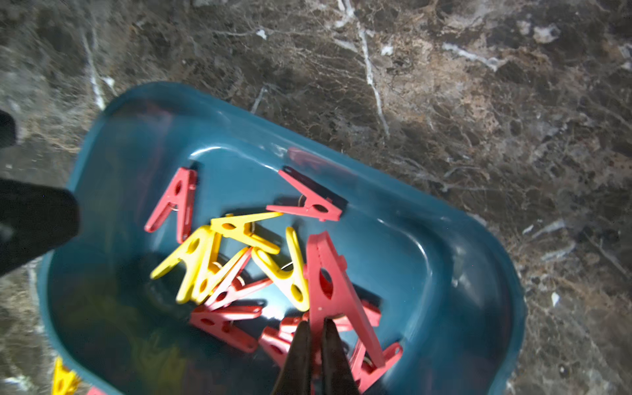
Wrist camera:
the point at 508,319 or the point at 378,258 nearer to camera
the point at 508,319
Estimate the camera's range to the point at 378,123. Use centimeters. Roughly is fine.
17 centimetres
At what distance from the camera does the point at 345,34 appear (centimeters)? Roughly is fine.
17 centimetres
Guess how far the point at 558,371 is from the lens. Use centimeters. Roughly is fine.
16 centimetres
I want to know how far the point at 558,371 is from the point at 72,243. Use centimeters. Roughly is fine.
33 centimetres
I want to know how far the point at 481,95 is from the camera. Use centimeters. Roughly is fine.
16 centimetres
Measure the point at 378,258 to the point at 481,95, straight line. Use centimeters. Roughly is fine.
14 centimetres
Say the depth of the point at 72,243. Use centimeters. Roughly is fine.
13 centimetres
